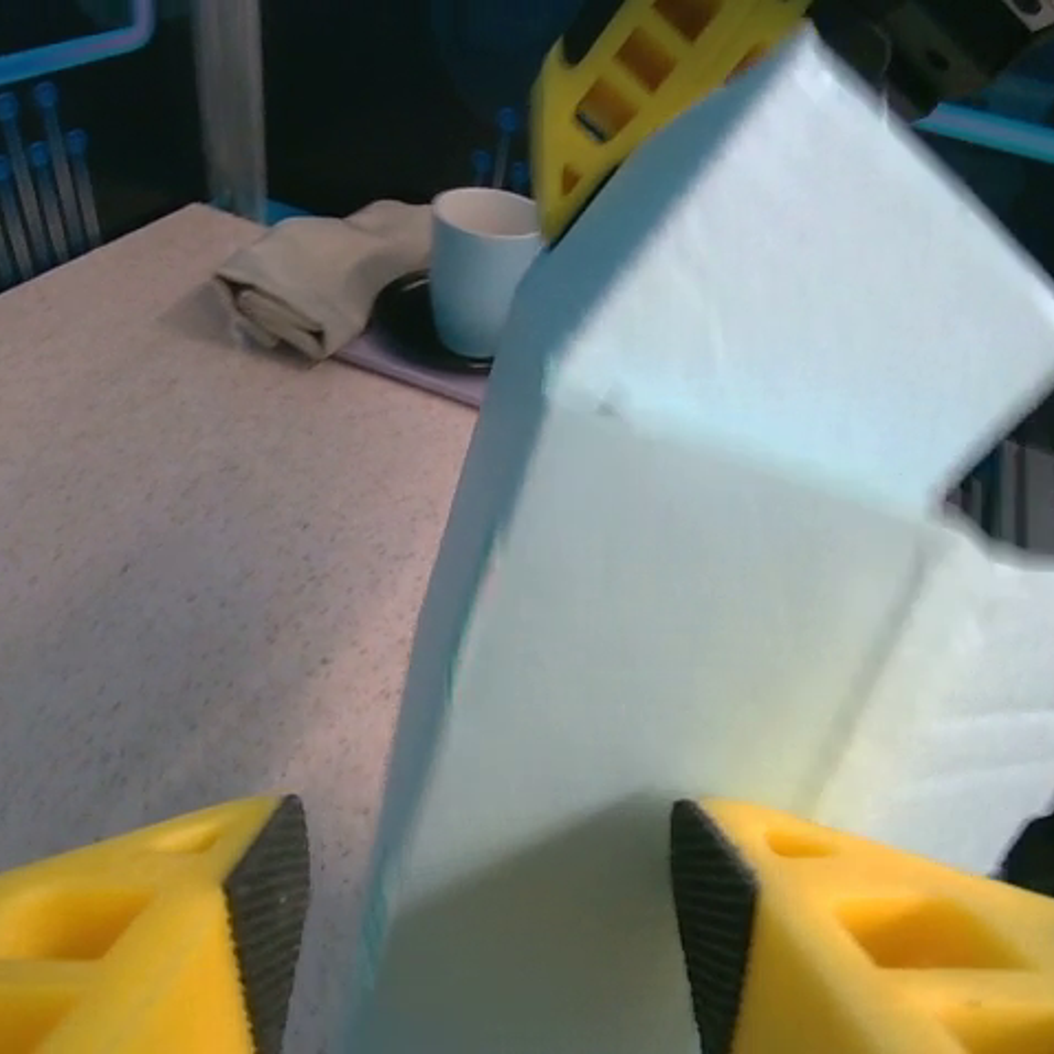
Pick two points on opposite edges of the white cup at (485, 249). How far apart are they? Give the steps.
Physical size ≈ 12.3 cm
Endpoints: (485, 188), (485, 359)
Apparent size = 359 − 188 = 171 px
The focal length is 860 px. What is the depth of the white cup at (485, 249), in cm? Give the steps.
Depth = focal length × physical size / apparent size = 860 × 12.3 / 171 = 61.9 cm
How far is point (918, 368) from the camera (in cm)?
8.7
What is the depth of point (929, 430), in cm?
8.9
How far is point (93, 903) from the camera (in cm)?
7.0
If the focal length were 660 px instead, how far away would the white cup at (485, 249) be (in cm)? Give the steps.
Depth = focal length × physical size / apparent size = 660 × 12.3 / 171 = 47.5 cm
